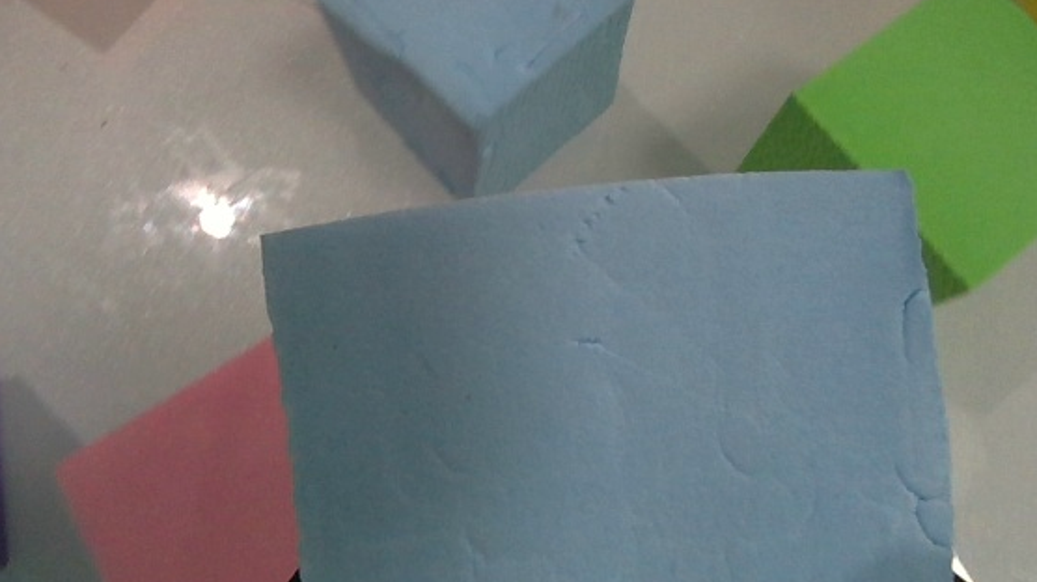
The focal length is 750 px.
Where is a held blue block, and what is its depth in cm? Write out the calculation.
Position in the image: (618, 456)
Edges: (294, 479), (946, 438)
Size in the image = √((946 - 294)² + (479 - 438)²) = 653 px
Physical size ≈ 5.7 cm
Distance = focal length · physical size / size in the image = 750 · 5.7 / 653 = 6.5 cm
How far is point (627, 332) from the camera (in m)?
0.064
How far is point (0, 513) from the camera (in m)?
0.212
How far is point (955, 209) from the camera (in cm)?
16.9
